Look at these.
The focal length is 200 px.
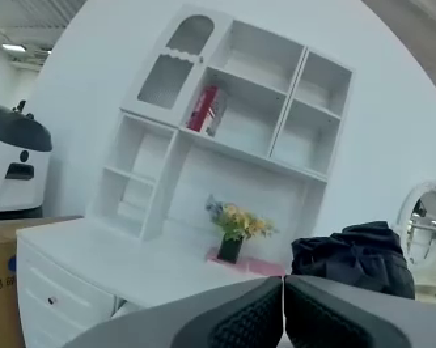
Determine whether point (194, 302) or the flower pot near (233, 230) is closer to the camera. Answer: Point (194, 302)
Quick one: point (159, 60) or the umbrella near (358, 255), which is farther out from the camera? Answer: Point (159, 60)
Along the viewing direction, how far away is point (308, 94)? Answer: 107.0cm
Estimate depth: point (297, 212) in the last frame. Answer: 101.4cm
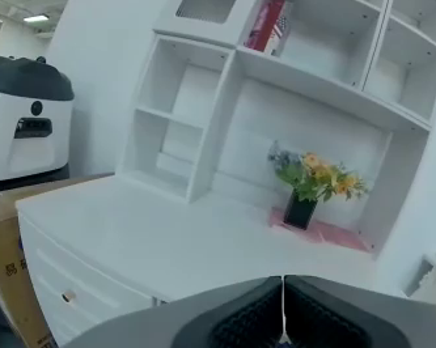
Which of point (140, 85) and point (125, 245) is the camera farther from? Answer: Point (140, 85)
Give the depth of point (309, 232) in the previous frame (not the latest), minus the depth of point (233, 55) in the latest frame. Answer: 25.1cm
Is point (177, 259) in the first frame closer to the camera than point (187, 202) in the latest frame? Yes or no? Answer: No
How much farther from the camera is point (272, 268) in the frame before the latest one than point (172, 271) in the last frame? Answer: 56.2cm
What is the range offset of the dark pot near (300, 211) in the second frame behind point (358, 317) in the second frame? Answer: 57.3cm
